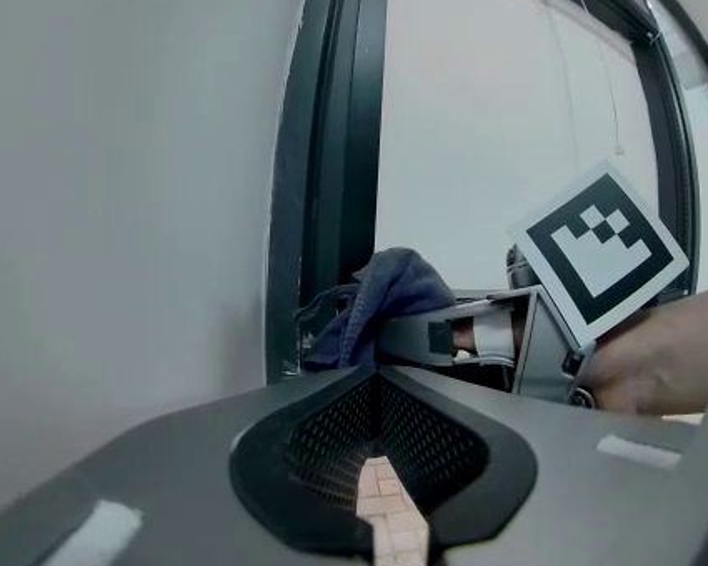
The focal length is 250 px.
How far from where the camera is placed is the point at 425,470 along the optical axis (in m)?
0.077

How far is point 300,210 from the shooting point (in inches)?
8.55

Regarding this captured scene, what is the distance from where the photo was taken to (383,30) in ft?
0.644

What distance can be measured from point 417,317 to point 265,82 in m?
0.222

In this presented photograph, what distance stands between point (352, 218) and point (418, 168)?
156mm

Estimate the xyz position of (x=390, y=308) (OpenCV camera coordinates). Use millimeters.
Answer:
(23, 17, 160)

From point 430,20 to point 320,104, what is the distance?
30.1 cm

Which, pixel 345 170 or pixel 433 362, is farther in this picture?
pixel 345 170

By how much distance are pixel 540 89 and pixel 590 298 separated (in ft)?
1.559

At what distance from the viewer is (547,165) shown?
0.328 metres

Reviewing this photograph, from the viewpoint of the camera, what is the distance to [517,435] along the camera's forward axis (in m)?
0.053

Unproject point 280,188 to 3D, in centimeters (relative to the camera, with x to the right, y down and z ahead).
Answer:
(-6.7, -8.4, 21.2)

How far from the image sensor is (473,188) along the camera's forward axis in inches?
12.79

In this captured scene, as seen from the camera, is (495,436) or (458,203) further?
(458,203)

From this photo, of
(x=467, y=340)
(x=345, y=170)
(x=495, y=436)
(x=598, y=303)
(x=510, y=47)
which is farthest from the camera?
(x=510, y=47)

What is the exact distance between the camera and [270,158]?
205 millimetres

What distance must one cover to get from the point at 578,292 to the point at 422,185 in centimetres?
26.8

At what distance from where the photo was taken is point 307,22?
182mm

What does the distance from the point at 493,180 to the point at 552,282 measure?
0.301 meters

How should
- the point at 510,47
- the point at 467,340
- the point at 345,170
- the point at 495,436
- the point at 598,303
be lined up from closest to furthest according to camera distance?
the point at 495,436, the point at 598,303, the point at 467,340, the point at 345,170, the point at 510,47

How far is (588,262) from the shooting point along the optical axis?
0.087 meters

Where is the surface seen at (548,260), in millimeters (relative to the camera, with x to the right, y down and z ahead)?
(90, -8, 98)

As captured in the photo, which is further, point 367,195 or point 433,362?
point 367,195
